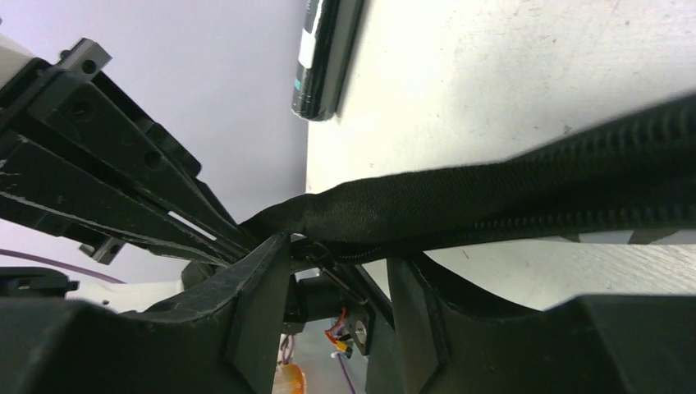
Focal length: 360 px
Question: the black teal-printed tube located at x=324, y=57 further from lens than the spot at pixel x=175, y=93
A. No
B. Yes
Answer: A

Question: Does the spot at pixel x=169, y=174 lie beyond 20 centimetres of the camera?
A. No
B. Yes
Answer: A

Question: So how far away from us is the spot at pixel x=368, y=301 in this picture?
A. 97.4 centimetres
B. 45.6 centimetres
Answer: B

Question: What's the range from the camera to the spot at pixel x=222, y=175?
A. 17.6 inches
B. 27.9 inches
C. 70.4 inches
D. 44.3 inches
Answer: B

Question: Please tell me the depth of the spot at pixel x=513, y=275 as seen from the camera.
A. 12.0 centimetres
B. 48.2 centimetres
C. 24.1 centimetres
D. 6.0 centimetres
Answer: C

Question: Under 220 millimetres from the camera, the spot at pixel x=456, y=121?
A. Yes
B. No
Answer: B

